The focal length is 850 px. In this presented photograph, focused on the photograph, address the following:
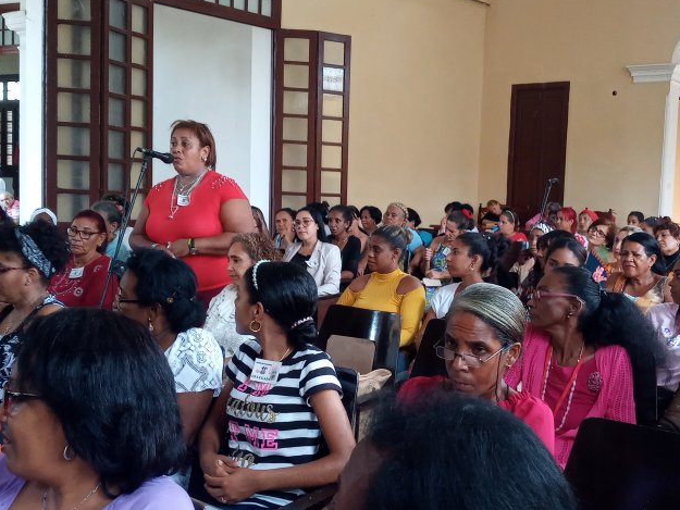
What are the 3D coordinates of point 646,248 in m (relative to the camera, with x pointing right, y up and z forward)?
(1.49, 0.03, 4.05)

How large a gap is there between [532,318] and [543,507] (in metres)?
1.87

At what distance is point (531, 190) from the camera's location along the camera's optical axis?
440 inches

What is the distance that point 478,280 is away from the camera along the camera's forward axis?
4.06 m

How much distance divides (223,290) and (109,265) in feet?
1.86

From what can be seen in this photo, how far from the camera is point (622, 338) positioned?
2.48 m

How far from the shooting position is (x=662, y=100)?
1000 centimetres

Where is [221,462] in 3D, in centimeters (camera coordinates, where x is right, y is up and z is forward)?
(-30, -53, 217)

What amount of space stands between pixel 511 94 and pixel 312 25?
3.42m

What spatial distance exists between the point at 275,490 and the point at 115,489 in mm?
865

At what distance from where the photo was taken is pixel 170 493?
1.39 meters

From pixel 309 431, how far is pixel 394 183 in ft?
27.2

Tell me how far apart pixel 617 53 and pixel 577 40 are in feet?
1.82

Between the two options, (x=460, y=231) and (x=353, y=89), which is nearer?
(x=460, y=231)

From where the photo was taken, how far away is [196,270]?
3595 mm

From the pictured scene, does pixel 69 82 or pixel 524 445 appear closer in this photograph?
pixel 524 445

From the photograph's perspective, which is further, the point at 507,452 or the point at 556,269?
the point at 556,269

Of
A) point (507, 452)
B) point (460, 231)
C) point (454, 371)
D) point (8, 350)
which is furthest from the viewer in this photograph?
point (460, 231)

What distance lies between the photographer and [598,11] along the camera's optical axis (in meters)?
10.3

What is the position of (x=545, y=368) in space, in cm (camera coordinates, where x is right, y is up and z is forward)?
(63, -35, 257)

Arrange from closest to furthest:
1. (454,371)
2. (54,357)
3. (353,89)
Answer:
(54,357)
(454,371)
(353,89)

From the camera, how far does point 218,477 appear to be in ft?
7.06

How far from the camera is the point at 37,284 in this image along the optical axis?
2663mm
